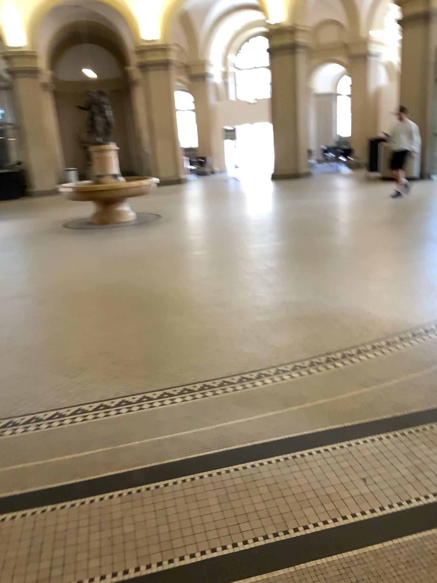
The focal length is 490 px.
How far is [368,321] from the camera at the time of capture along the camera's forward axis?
3785 millimetres

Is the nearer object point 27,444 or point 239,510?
point 239,510

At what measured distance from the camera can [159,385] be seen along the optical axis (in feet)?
10.0

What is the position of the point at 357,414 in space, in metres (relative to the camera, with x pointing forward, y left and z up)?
(2.57, -0.73, -0.66)

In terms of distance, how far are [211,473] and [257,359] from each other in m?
1.18

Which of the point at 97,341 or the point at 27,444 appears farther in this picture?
the point at 97,341

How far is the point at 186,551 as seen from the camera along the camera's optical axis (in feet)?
5.85

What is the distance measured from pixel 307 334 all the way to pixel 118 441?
1697 millimetres

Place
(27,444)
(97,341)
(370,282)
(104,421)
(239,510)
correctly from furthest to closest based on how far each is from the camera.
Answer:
(370,282)
(97,341)
(104,421)
(27,444)
(239,510)

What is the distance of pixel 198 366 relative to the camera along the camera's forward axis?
3.27 meters

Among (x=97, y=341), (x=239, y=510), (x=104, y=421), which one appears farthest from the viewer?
(x=97, y=341)

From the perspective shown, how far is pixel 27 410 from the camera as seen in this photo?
287 cm

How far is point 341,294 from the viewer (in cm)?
444

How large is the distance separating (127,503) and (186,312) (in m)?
2.35

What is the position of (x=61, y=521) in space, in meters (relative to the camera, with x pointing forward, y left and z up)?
(1.99, 0.64, -0.94)

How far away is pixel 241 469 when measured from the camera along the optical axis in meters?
2.22

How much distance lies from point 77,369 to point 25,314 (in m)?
1.44

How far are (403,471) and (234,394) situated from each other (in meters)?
1.06

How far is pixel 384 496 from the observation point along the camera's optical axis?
197 centimetres

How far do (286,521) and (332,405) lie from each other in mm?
903

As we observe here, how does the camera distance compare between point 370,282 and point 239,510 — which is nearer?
point 239,510

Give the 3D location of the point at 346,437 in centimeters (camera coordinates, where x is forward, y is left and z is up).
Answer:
(239, -62, -72)

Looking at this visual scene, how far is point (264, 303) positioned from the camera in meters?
4.39
